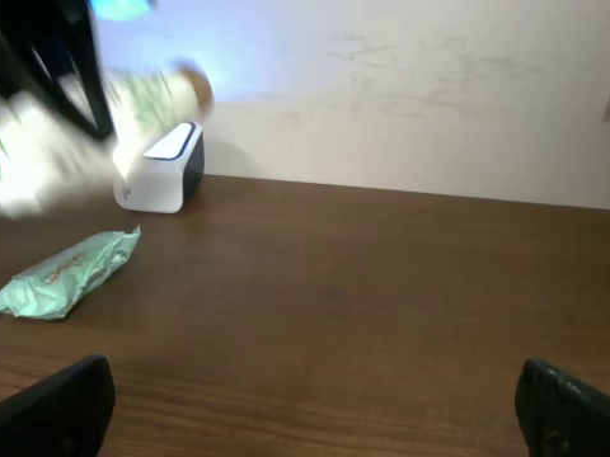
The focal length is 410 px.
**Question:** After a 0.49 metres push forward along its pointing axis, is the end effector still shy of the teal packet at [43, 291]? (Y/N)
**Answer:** N

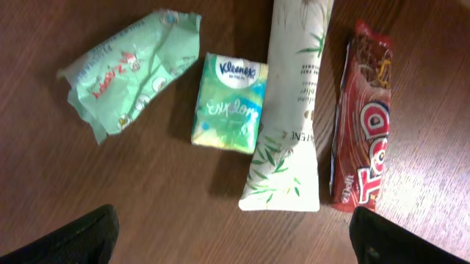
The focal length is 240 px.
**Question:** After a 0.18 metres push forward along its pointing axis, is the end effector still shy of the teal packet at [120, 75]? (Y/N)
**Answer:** N

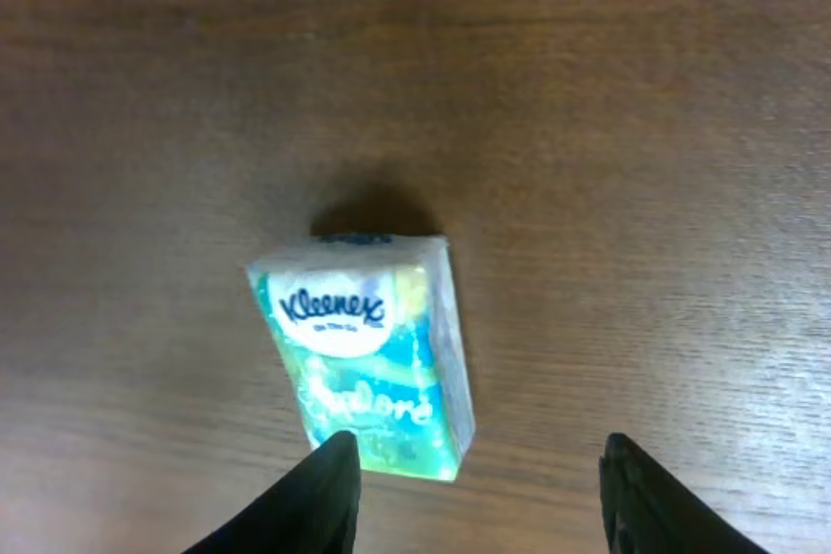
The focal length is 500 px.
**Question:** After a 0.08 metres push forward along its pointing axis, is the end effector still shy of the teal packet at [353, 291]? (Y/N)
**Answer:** N

